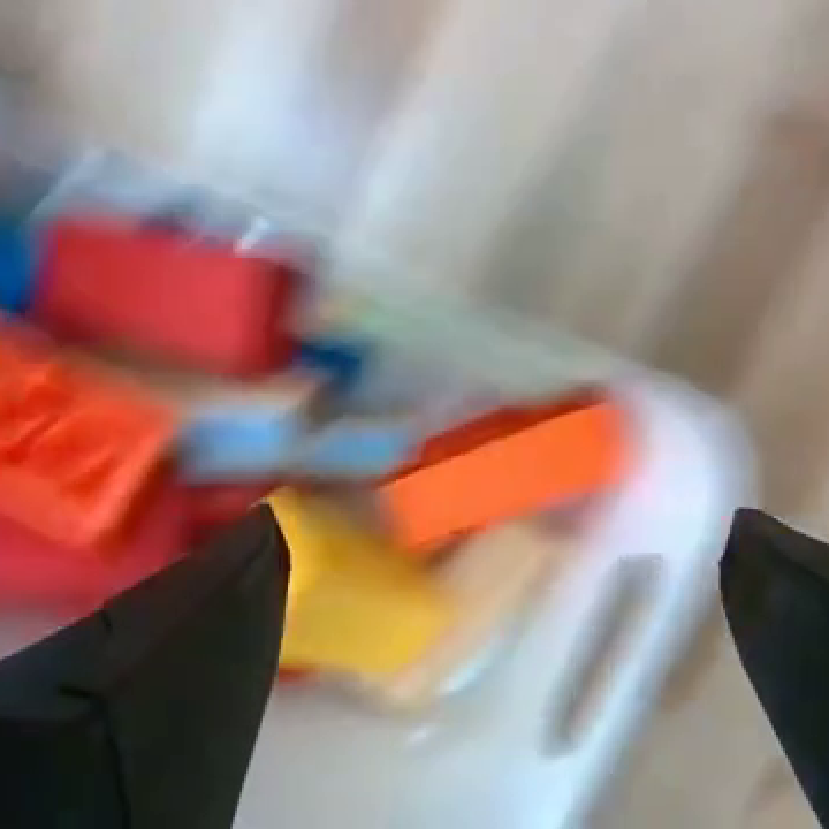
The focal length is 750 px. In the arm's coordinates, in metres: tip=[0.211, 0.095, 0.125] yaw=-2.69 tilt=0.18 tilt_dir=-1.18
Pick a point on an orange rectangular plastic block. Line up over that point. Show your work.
Orange rectangular plastic block: pixel (530, 457)
Where the gripper would land: (468, 436)
Offset right in the image ≈ 0.015 m
Offset up in the image ≈ -0.004 m
Image right, in the arm's axes = (cos(yaw), sin(yaw)) = (cos(-2.69), sin(-2.69)) = (-0.900, -0.436)
Image up, in the arm's axes = (-sin(yaw), cos(yaw)) = (0.436, -0.900)
Move = offset right * image right + offset up * image up = 0.015 * (-0.900, -0.436) + (-0.004) * (0.436, -0.900) = (-0.015, -0.003) m
Target = tip + move = (0.211, 0.095) + (-0.015, -0.003) = (0.196, 0.092) m
Length of the move = sqrt((-0.015)^2 + (-0.003)^2) = 0.015 m
Lined up before moving (within 0.02 m)? 0.015 < 0.02, so yes
